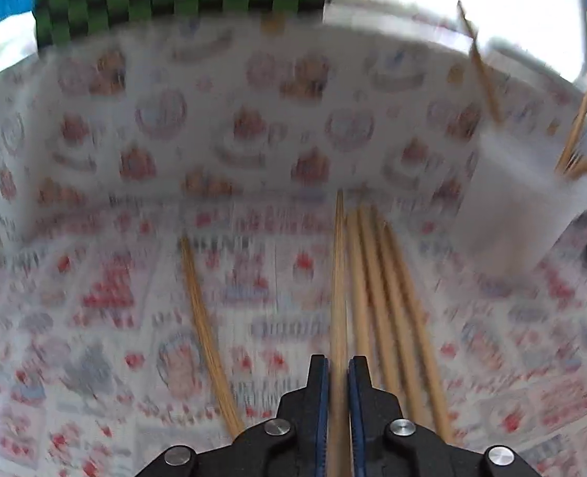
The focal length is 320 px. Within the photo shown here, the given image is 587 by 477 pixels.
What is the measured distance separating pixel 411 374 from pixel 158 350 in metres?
0.134

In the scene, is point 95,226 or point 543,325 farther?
point 95,226

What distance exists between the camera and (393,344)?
16.5 cm

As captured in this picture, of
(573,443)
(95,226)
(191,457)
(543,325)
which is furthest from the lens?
(95,226)

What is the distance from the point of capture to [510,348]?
0.165 meters

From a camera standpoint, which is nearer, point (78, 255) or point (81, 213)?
point (78, 255)

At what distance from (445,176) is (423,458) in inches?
10.02

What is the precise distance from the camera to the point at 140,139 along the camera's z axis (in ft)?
0.669

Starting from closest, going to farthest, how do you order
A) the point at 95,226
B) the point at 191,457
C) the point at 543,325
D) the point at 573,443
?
the point at 191,457 → the point at 573,443 → the point at 543,325 → the point at 95,226

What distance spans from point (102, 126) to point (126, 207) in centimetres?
7.1

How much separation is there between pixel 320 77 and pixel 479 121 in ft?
0.448

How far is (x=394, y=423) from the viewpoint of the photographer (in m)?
0.071

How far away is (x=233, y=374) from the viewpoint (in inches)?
5.80

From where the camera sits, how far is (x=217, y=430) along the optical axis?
0.409ft

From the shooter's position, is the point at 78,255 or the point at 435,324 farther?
the point at 78,255

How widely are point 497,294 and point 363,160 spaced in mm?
146

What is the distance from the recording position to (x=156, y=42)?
0.161 m

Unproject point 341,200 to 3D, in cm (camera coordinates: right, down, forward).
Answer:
(3.9, -3.1, 26.1)

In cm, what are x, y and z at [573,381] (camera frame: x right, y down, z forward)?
(19.1, 9.3, 14.1)

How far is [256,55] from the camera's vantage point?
17.9 centimetres

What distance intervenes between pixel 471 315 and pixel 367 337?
0.258ft

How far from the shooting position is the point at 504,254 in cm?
19.3

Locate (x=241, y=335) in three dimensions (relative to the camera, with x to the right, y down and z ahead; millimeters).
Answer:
(-29, 51, 165)
